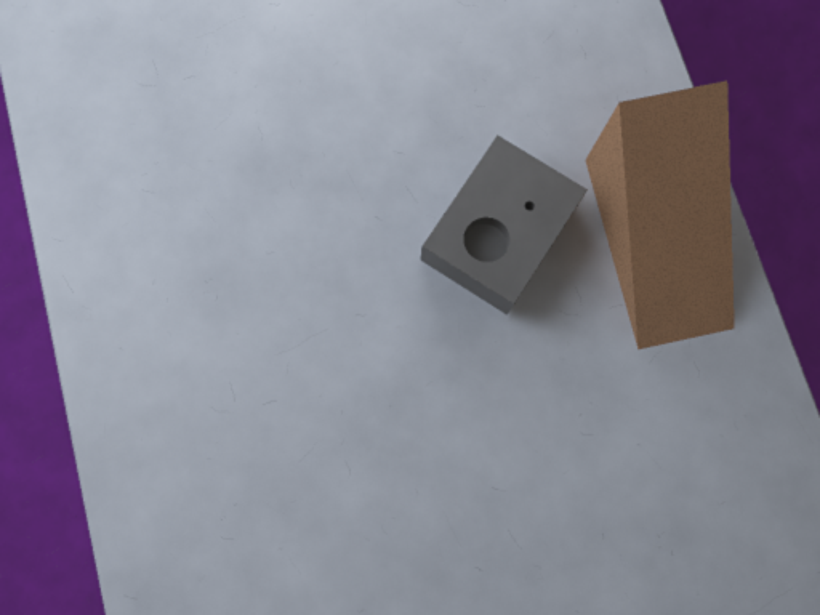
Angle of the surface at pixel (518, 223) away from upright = 90°
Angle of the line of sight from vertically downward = 12°
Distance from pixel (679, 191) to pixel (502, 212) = 12 cm
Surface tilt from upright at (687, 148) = 57°
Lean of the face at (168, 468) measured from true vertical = 90°
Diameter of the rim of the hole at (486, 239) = 3 cm
